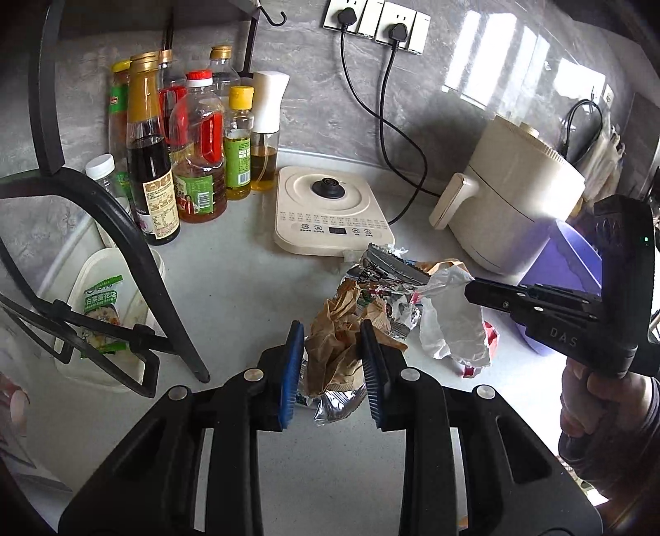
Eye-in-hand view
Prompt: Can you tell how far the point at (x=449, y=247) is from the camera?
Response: The depth is 431mm.

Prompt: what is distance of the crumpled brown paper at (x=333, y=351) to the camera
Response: Close to 130mm.

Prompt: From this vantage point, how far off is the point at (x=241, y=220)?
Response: Estimated at 362mm.

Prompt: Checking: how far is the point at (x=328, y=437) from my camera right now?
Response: About 188mm from the camera.

